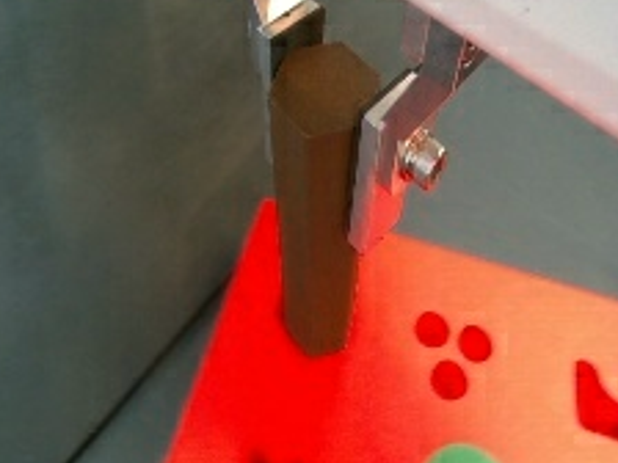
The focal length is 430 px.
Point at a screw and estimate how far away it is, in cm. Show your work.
Location: (423, 158)
Opposite edges: (400, 146), (443, 170)
Span in the image = √((443 − 400)² + (170 − 146)²) = 49 px
True span ≈ 1.2 cm
Distance from the camera = focal length × true span / span in the image = 430 × 1.2 / 49 = 10.5 cm
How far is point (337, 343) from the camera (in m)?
0.192
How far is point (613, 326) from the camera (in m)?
0.203
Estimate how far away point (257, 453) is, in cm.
18.1
